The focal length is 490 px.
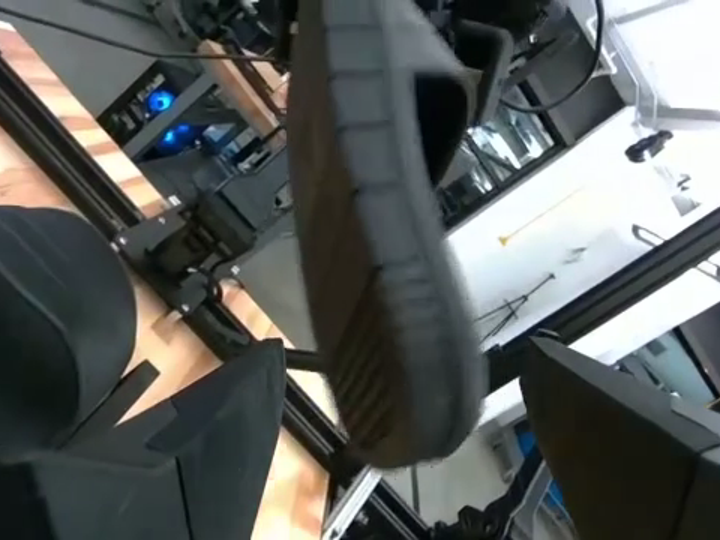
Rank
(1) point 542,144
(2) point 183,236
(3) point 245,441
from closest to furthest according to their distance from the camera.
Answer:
(3) point 245,441, (2) point 183,236, (1) point 542,144

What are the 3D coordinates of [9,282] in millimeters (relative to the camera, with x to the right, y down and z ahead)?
(-124, 5, 171)

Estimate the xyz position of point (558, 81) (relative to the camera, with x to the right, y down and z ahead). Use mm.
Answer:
(1953, -1850, 4762)

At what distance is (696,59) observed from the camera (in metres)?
3.42

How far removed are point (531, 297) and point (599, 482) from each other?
5081 millimetres

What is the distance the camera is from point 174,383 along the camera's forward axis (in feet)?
1.76

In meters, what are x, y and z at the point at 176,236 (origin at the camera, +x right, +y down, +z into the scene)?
(-0.227, -0.042, 0.600)

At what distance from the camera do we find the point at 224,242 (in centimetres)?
57.5

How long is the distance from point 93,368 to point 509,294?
5.01 m

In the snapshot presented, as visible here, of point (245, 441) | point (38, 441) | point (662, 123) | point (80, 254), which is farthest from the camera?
point (662, 123)

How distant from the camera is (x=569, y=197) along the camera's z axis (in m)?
4.71

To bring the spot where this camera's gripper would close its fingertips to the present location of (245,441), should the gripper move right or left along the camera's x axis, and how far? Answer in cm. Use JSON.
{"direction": "left", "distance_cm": 2.9}

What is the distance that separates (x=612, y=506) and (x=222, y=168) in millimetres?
3016

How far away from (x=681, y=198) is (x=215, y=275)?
184.47 inches

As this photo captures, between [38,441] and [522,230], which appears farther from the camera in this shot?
[522,230]

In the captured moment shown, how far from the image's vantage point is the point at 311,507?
0.60m

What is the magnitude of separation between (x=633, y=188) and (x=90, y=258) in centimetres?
508.3

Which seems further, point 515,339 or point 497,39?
point 515,339

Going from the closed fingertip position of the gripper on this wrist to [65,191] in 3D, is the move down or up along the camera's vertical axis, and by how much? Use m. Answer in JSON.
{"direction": "up", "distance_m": 0.113}

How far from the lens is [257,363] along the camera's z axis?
0.09 meters

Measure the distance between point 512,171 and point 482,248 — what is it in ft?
2.72

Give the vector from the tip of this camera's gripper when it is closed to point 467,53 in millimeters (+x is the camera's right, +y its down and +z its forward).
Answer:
(60, -162, 208)

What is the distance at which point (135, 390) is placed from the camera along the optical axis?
9.33 inches

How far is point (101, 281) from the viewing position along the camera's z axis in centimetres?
23.0

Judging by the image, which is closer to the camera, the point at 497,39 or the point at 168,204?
the point at 497,39

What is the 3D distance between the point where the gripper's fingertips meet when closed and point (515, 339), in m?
0.55

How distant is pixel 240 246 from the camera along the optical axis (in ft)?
1.88
